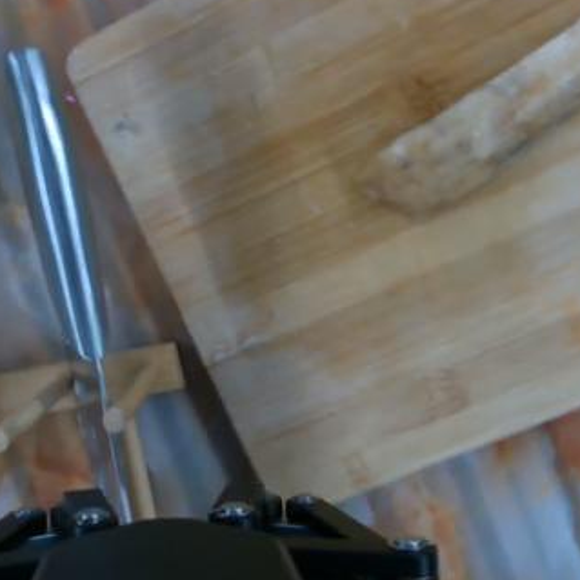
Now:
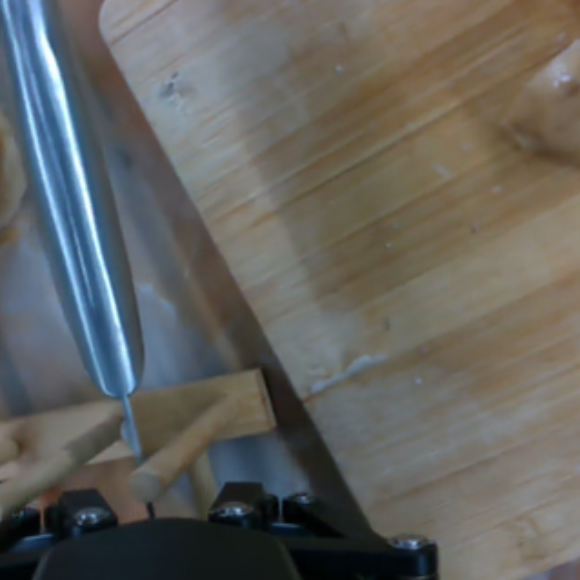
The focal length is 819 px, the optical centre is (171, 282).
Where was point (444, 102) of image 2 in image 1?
[320, 159]
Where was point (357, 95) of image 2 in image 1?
[260, 147]
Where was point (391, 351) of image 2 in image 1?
[272, 334]
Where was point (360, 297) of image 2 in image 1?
[253, 294]
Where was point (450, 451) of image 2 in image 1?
[307, 406]
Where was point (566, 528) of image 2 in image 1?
[381, 461]
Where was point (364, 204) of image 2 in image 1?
[260, 227]
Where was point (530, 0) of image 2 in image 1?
[383, 94]
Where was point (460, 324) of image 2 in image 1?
[321, 317]
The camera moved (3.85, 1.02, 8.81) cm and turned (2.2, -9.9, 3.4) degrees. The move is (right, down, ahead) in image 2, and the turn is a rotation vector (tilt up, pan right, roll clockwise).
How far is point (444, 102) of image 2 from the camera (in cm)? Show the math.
In image 1: (320, 159)
Lens distortion: small
With the camera's turn undone = (320, 159) rotated by (-2.2, 9.9, -3.4) degrees = (464, 173)
Shift in y = 173 − 102 = 71 px
Pixels from centre = 173 − 282 = -109 px
Depth = (focal length × move down − pixels from centre × move ahead) / shift = (819 × 1.02 − (-109) × 8.81) / 71 = (835.38 − (-960.29)) / 71 = 1795.67 / 71 = 25.3 cm
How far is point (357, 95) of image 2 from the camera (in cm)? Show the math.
In image 1: (260, 147)
Lens distortion: small
With the camera's turn undone = (260, 147) rotated by (-2.2, 9.9, -3.4) degrees = (399, 166)
Shift in y = 166 − 95 = 71 px
Pixels from centre = 166 − 282 = -116 px
Depth = (focal length × move down − pixels from centre × move ahead) / shift = (819 × 1.02 − (-116) × 8.81) / 71 = (835.38 − (-1021.96)) / 71 = 1857.34 / 71 = 26.2 cm
